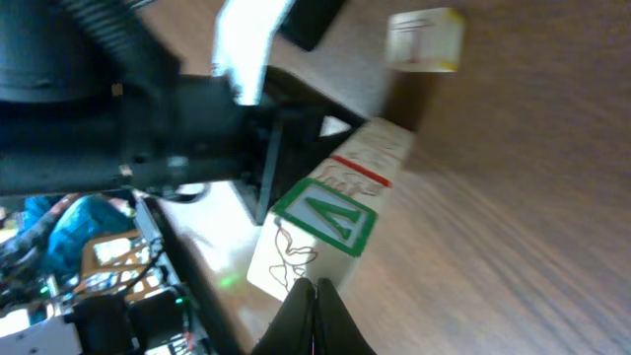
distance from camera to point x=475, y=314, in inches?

I'd estimate 8 in.

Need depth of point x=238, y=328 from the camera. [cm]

Approximately 41 cm.

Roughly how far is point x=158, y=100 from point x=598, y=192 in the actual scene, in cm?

Around 21 cm, point to point.

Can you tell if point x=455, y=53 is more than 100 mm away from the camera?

Yes.

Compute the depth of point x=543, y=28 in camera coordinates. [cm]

The camera is 16 cm from point x=543, y=28.

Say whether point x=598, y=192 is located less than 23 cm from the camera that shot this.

Yes.

